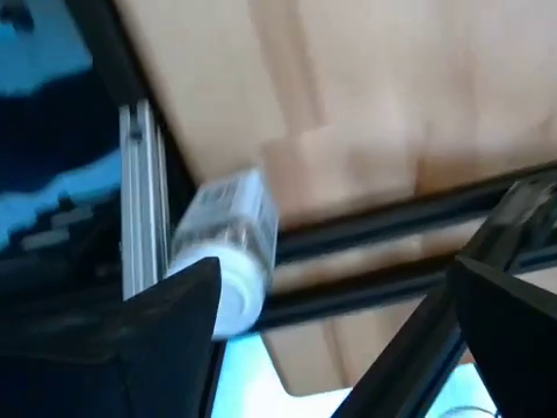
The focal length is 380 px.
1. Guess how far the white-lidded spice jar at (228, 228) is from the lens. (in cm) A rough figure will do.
around 19 cm
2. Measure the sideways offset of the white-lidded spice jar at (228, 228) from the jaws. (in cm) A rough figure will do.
left by 5 cm
